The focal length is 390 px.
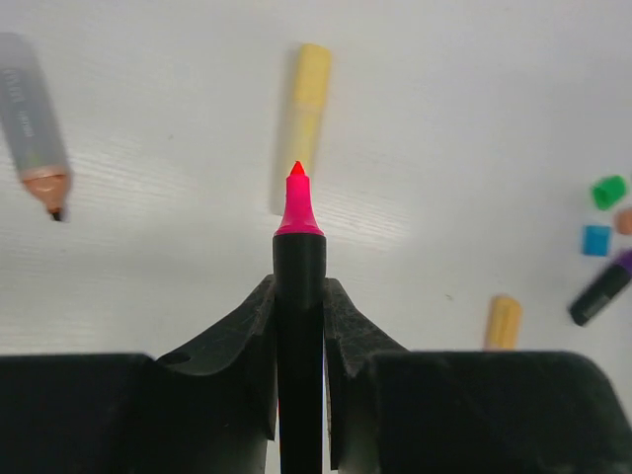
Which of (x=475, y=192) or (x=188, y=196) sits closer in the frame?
(x=188, y=196)

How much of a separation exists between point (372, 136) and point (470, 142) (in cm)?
9.4

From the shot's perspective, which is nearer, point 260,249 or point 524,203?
point 260,249

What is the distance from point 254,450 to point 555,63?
422 millimetres

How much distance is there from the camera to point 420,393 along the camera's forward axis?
0.105ft

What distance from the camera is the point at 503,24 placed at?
1.093 feet

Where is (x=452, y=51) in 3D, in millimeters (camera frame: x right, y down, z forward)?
(111, -158, 317)

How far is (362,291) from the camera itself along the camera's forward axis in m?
0.30

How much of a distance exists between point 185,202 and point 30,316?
112 millimetres

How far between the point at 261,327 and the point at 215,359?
2.2 centimetres

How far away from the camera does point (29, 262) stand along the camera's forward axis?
0.22 meters

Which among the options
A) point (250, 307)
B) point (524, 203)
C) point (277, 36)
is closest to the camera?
point (250, 307)

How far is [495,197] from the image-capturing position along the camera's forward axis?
34.1cm

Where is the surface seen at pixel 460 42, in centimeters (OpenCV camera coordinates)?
(11.8, -16.6, 31.9)

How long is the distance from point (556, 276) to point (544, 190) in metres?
0.09

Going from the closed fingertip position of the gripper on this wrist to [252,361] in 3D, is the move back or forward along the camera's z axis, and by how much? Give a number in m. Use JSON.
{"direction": "back", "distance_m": 0.077}

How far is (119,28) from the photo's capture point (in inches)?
9.17

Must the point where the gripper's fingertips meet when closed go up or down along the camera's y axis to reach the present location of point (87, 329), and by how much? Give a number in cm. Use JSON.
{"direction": "down", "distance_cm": 3.7}

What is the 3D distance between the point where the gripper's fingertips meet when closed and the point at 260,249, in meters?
0.13

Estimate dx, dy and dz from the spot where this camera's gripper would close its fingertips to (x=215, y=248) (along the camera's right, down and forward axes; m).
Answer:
(-0.064, -0.012, 0.111)

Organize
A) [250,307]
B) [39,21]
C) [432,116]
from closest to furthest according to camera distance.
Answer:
[250,307]
[39,21]
[432,116]

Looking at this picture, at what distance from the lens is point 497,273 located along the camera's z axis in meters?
0.35

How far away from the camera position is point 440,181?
320mm

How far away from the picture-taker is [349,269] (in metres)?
0.29

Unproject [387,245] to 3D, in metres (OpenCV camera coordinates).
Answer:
(0.054, 0.002, 0.306)

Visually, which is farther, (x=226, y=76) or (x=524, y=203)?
(x=524, y=203)

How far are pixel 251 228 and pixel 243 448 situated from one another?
0.689 ft
